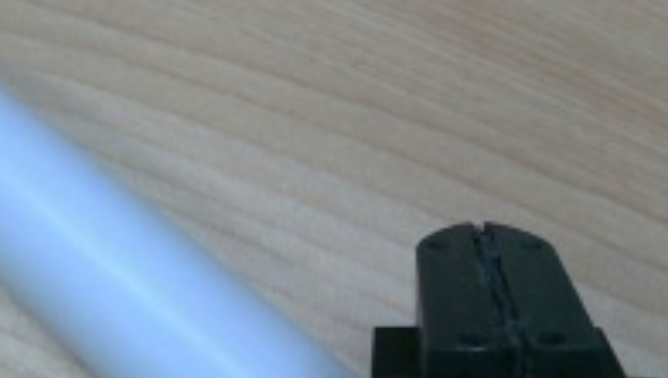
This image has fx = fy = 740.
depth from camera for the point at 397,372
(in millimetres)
84
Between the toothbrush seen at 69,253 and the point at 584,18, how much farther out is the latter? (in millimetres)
35
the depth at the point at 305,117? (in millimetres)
151
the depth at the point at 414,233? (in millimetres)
137
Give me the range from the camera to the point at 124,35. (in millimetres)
163
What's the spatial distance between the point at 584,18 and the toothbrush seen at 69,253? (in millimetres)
114
